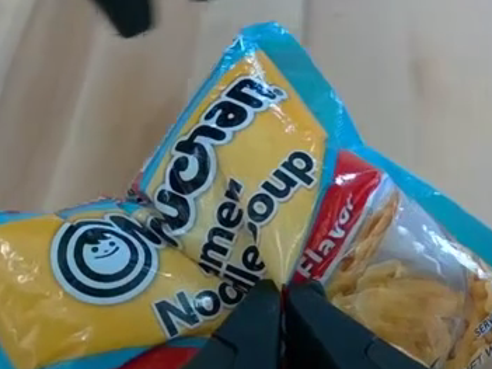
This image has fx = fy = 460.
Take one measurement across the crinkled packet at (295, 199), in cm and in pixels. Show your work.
True span ≈ 10.3 cm
Edge pixels: (192, 101), (472, 368)
Span in pixels = √((472 - 192)² + (368 - 101)²) = 387 px
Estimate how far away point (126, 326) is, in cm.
10.5
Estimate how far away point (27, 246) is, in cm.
10.9
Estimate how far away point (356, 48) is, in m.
0.18
